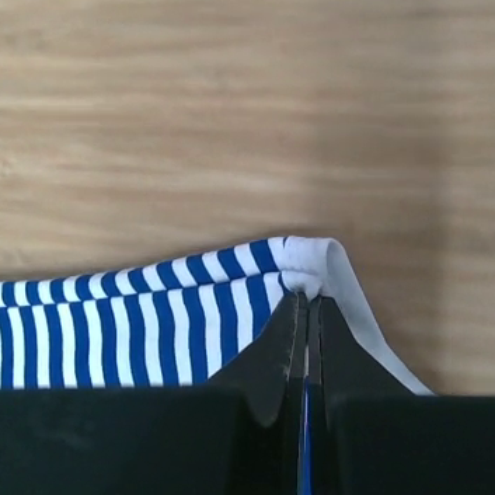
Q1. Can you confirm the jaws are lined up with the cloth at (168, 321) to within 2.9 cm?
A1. no

